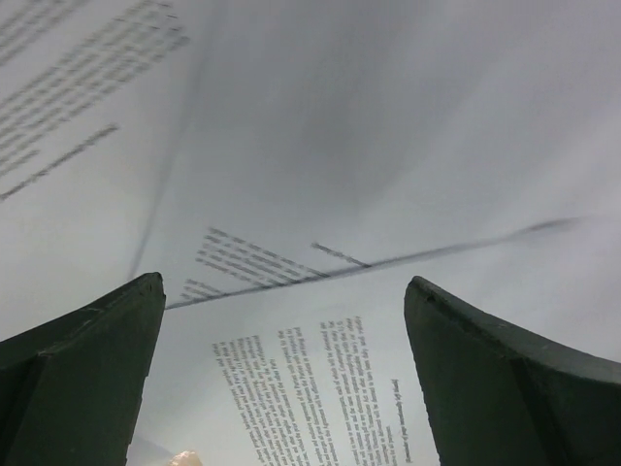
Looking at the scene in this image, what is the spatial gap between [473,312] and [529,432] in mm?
38

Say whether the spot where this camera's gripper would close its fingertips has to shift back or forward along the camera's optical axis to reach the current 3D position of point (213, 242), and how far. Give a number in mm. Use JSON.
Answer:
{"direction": "forward", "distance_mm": 43}

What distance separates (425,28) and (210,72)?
8.4cm

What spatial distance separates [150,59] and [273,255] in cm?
9.7

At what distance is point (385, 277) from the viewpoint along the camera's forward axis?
0.202 metres

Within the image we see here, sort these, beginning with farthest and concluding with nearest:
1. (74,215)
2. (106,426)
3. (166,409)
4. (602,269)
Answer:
(166,409) → (602,269) → (74,215) → (106,426)

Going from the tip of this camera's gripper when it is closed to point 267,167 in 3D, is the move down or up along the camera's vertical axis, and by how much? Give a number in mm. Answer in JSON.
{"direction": "up", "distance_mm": 47}

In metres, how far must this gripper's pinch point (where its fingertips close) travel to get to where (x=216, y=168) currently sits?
0.063

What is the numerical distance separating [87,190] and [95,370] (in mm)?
111

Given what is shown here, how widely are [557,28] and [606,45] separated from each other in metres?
0.021

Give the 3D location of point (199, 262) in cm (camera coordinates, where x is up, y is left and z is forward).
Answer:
(-1.4, 5.3, 19.6)

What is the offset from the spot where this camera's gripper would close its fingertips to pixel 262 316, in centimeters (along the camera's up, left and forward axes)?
(-2.3, 1.3, 6.0)

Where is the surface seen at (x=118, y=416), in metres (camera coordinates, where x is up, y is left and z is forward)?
(-0.049, 0.051, 0.108)

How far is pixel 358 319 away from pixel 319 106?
10.5 cm

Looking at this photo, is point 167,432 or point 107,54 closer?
point 107,54

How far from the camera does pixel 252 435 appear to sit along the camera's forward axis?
0.796 feet

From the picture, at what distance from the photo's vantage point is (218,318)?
0.683 ft

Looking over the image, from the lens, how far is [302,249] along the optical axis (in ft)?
0.640

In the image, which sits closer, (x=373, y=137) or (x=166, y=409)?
(x=373, y=137)

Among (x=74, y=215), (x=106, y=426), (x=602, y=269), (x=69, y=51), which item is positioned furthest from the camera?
(x=602, y=269)

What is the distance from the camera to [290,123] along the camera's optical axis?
0.172 m

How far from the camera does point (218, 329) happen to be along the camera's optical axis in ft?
0.691

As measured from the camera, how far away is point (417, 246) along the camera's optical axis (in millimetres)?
197

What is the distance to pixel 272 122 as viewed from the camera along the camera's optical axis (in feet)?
0.561

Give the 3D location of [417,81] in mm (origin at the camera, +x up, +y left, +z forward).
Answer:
(60, -42, 167)

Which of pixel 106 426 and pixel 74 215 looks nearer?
pixel 106 426

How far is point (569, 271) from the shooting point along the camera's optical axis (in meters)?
0.205
